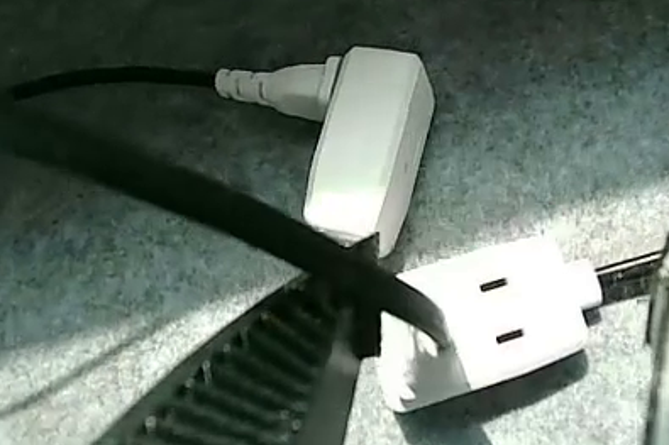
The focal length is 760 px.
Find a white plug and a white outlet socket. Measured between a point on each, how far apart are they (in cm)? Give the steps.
White plug: pixel (368, 144), depth ≈ 18.5 cm
White outlet socket: pixel (493, 313), depth ≈ 18.0 cm
Gap in the image plane ≈ 5.0 cm
Depth gap = 18.5 − 18.0 = 0.5 cm
Total distance = √(gap in the image plane² + depth gap²) = √(5.0² + 0.5²) = 5.0 cm
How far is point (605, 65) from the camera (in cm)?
21.6
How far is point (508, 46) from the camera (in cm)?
22.2
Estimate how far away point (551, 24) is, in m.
0.223
